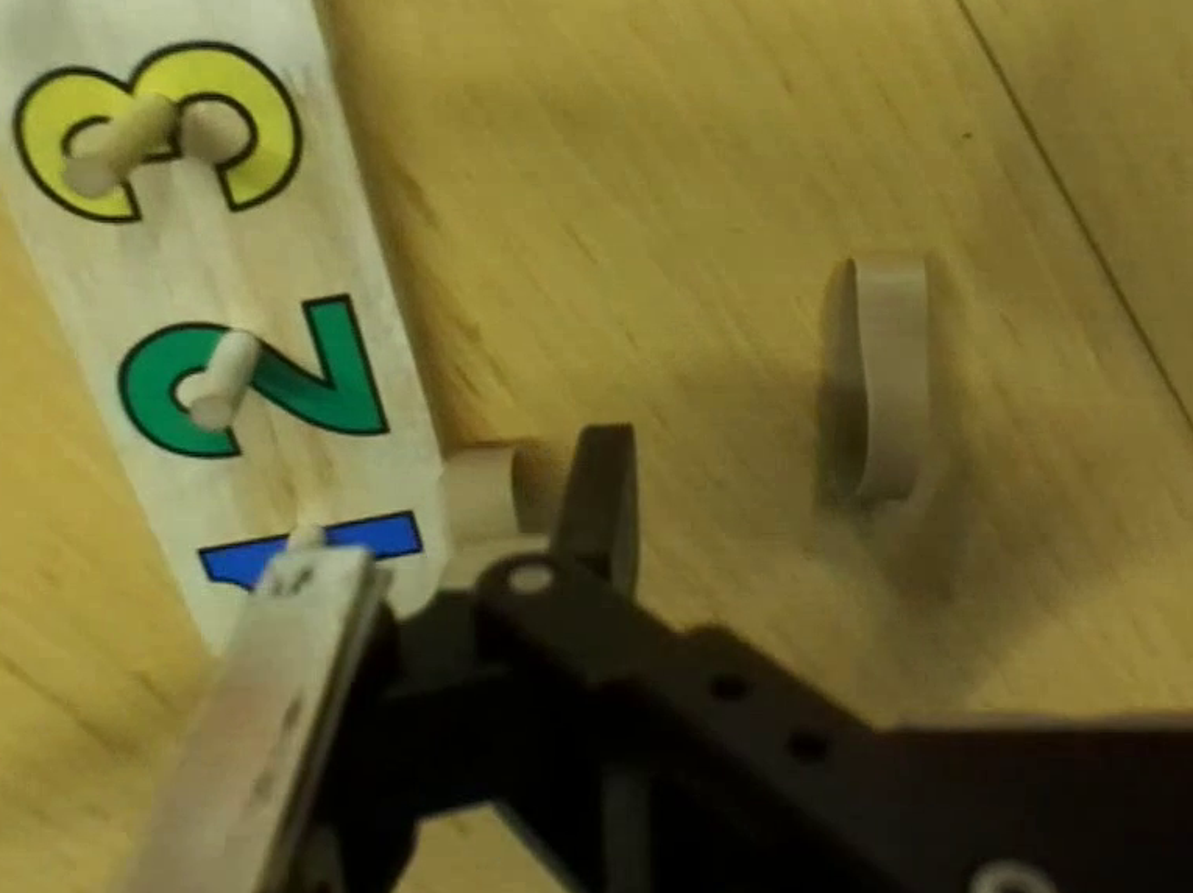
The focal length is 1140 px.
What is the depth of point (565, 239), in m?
0.204
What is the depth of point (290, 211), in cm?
18.4
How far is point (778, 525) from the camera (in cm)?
24.0
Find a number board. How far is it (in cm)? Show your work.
Location: (292, 208)
Endpoints: (21, 241), (341, 99)
Size in the image = sqrt((341 - 21)^2 + (241 - 99)^2) = 350 px
Real size: about 5.5 cm
Depth = focal length * real size / size in the image = 1140 * 5.5 / 350 = 17.9 cm
